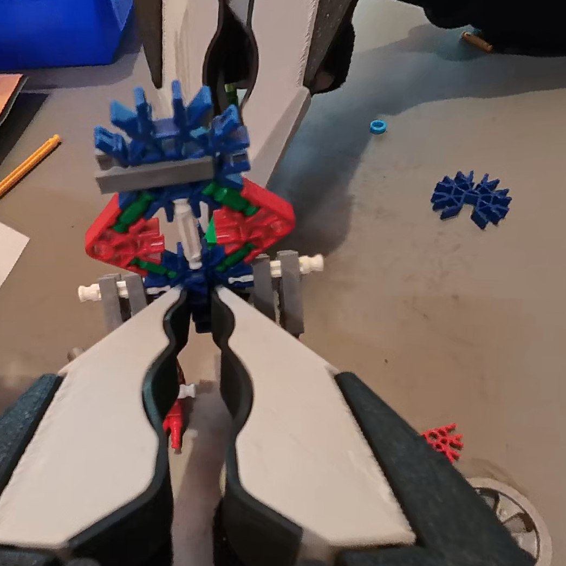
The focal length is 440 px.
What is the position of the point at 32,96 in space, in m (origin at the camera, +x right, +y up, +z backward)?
(-0.201, 0.147, -0.336)

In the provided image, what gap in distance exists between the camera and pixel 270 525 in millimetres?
64

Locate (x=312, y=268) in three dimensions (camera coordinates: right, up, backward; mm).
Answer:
(8, 4, -156)

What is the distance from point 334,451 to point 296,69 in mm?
152

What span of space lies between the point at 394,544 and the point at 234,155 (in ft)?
0.305

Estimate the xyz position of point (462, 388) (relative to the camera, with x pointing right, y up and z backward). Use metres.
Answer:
(0.076, -0.048, -0.205)

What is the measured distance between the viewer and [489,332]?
22.3 cm

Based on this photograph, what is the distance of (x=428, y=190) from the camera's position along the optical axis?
27.7 cm

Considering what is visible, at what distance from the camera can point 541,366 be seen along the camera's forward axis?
0.700 ft

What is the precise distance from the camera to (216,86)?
7.82 inches

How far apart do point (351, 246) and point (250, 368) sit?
0.166 m

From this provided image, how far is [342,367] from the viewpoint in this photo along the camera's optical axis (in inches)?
8.22

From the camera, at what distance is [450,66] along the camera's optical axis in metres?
0.346

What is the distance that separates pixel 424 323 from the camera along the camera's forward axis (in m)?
0.225

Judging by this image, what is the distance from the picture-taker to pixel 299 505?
66 mm
